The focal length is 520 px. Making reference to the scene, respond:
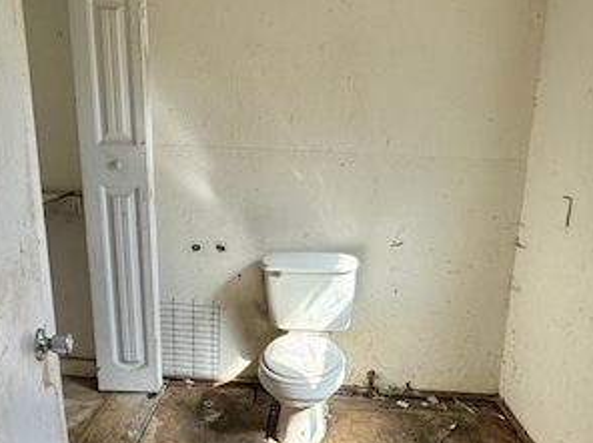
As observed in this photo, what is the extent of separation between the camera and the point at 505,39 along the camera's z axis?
231 centimetres

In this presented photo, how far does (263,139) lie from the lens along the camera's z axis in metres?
2.39

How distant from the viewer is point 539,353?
214 centimetres

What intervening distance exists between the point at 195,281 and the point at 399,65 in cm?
136

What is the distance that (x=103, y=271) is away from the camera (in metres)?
2.35

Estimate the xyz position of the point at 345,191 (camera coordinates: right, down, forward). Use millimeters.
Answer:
(229, -123, 2418)

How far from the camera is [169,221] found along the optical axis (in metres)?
2.48

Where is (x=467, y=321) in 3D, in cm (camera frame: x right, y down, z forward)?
(84, 50, 250)

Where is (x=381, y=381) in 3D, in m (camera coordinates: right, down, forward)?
(0.43, 0.82, 2.57)

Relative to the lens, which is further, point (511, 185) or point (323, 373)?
point (511, 185)

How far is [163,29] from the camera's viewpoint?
234cm

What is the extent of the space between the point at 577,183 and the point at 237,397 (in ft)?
5.77

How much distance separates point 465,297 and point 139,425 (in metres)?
1.62

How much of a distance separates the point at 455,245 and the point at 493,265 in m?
0.21

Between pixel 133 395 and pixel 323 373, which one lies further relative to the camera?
pixel 133 395

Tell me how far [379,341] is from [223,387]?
2.68ft

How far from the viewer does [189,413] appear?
2.34 meters

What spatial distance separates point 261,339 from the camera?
254cm

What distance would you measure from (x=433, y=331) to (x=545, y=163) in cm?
92

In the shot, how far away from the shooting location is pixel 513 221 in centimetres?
242
